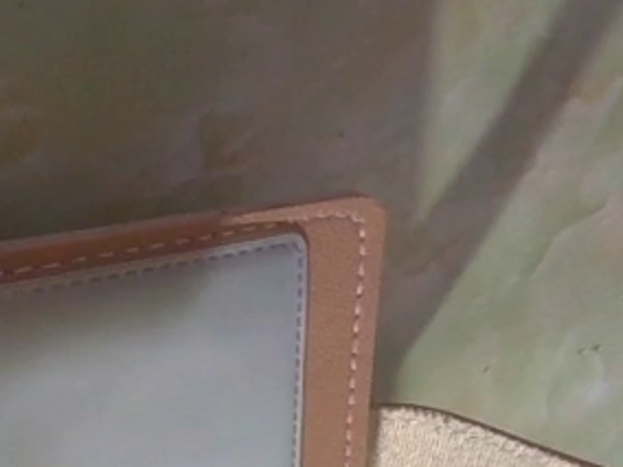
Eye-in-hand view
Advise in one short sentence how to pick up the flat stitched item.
Grip it gently by its stitched border, keeping pressure off the pale panel.
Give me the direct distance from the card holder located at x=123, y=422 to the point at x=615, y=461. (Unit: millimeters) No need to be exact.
roughly 179 mm
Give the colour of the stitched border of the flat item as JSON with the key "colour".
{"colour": "brown"}
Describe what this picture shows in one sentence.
A close view of the corner of a stitched brown leather-like item with a pale panel, lying on a greenish marbled surface with shadows across it, next to the edge of something beige and textured.
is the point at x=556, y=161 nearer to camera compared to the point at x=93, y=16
nope
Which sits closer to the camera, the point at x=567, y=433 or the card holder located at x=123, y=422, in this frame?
The card holder located at x=123, y=422 is closest.
